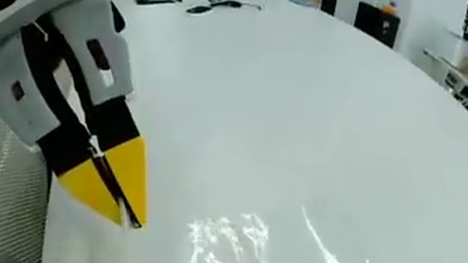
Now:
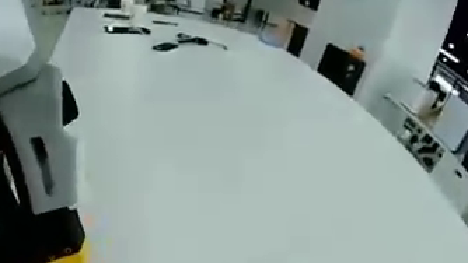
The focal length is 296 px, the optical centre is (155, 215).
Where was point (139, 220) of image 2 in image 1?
[190, 154]
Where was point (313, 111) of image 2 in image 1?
[353, 60]
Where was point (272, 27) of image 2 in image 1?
out of view
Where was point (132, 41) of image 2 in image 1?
[164, 9]
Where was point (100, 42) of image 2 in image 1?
[132, 13]
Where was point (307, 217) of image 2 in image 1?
[363, 151]
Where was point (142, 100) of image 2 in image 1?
[181, 54]
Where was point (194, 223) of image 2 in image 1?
[248, 155]
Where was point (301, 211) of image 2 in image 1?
[357, 146]
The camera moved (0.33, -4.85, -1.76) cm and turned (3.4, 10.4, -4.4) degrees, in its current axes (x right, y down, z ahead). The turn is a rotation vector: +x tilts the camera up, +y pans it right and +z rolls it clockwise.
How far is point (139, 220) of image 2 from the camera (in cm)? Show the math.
In image 1: (190, 154)
Lens distortion: small
Corrected for the turn = (190, 154) rotated by (-3.4, -10.4, 4.4) degrees = (140, 173)
Disparity in y = 173 − 220 = -47 px
Pixels from centre = 173 − 215 = -42 px
Depth = (focal length × move down − pixels from centre × move ahead) / disparity = (296 × (-4.85) − (-42) × (-1.76)) / (-47) = (-1435.6 − 73.92) / (-47) = -1509.52 / (-47) = 32.1 cm
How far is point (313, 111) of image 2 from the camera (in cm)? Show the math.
In image 1: (353, 60)
Lens distortion: too large to triangulate
Estimated depth ≈ 71.0 cm
